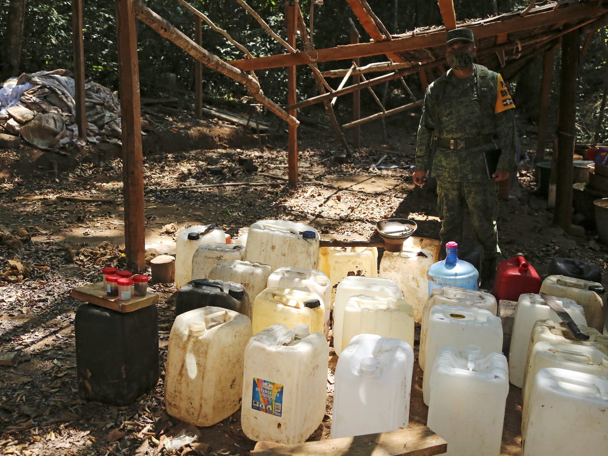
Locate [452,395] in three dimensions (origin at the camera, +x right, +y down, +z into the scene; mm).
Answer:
(716, 809, 2807)

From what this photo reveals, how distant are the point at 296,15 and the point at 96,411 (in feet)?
22.1

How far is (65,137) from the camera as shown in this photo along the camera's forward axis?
10.5m

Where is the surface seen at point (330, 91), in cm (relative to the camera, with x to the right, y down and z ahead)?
(40, -208, 885)

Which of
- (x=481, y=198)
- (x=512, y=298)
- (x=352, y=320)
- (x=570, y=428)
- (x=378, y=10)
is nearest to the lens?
(x=570, y=428)

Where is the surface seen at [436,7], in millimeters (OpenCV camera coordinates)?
(3657, -6121, 16074)

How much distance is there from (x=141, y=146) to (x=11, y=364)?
212 centimetres

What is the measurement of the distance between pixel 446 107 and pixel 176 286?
2885 millimetres

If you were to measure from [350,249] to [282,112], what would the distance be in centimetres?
283

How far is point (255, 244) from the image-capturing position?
15.6ft

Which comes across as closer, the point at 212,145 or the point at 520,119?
the point at 212,145

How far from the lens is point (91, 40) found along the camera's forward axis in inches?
543

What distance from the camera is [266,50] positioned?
51.9 ft

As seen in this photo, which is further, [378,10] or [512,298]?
[378,10]

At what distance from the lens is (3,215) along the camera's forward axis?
722cm

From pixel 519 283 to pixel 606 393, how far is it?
177 cm

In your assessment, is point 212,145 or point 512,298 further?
point 212,145

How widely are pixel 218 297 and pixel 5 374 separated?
4.56 ft

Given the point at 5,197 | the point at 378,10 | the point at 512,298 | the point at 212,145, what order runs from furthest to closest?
the point at 378,10, the point at 212,145, the point at 5,197, the point at 512,298

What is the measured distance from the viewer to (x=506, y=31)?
233 inches

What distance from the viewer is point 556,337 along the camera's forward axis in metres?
3.24

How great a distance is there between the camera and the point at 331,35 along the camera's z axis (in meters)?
16.7

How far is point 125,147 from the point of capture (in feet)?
16.7
